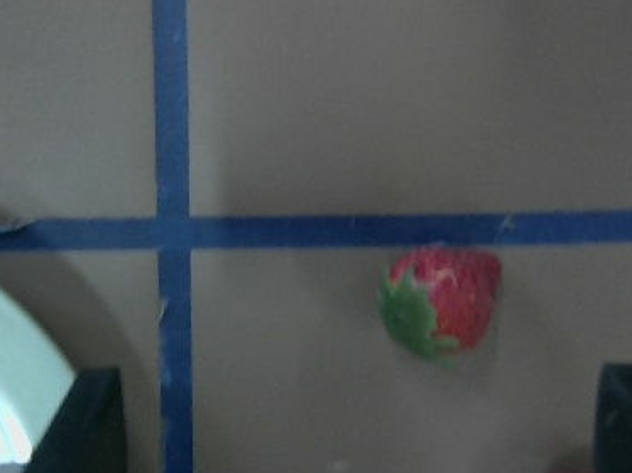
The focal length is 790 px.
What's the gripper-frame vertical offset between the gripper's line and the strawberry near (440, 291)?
You need 6 mm up.
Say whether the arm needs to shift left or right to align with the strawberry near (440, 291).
Easy: right.
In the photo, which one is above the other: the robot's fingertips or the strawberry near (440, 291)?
In the photo, the strawberry near (440, 291) is above the robot's fingertips.
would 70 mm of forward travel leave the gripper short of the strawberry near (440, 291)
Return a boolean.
False
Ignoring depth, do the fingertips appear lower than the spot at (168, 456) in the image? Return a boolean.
False.
